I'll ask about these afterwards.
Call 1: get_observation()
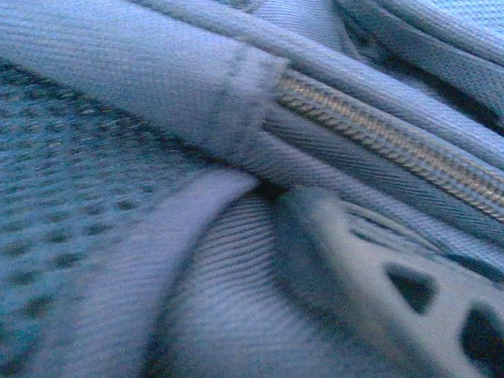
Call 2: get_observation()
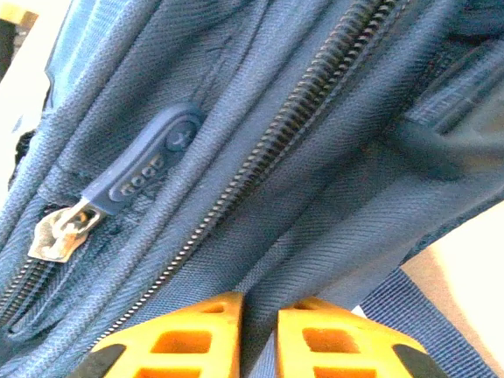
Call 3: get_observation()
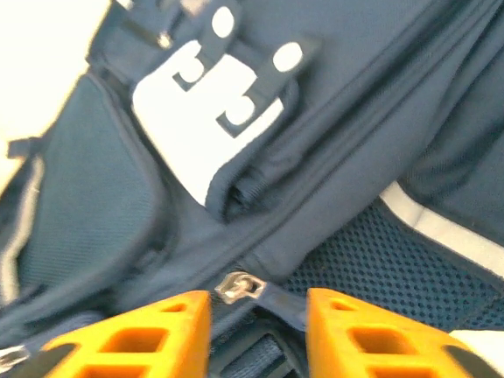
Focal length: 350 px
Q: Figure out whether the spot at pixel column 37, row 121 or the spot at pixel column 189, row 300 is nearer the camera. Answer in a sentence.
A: The spot at pixel column 189, row 300 is in front.
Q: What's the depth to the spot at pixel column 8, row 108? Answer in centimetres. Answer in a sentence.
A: Its depth is about 49.0 centimeters.
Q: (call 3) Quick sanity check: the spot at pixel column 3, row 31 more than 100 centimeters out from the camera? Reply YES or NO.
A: NO
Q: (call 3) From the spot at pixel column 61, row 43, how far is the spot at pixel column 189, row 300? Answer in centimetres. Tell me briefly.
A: Around 49.2 centimeters.
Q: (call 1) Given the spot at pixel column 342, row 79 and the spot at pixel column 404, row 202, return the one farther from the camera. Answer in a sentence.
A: My answer is the spot at pixel column 342, row 79.
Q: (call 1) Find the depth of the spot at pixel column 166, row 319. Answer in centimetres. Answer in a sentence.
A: It's 5.6 centimeters away.
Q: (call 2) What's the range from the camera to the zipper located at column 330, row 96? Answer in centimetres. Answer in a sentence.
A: That's 8.3 centimeters.
